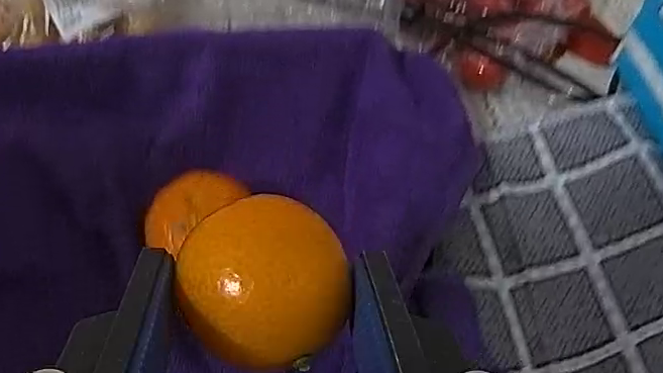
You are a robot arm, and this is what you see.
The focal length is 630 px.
Prompt: Give me the width of the yellow fruit located at (264, 281), please.
Options: 1.5 centimeters | 0.7 centimeters | 3.1 centimeters
Response: 3.1 centimeters

Prompt: Work out whether the yellow fruit located at (264, 281) or the purple towel is the more distant one.
Options: the yellow fruit | the purple towel
Response: the purple towel

